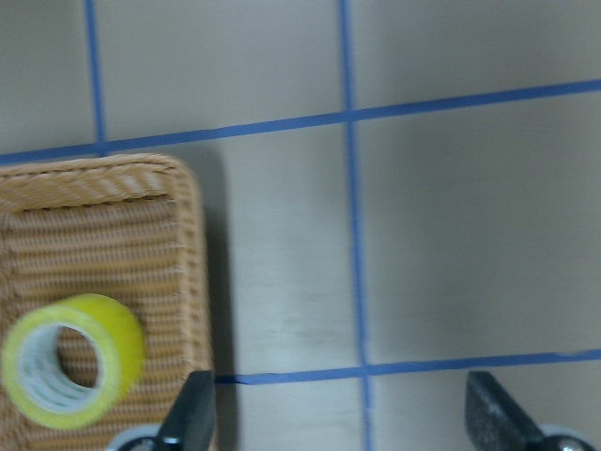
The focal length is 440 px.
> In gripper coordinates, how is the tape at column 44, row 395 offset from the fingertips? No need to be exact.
left: 0.25 m, then down: 0.12 m, then forward: 0.22 m
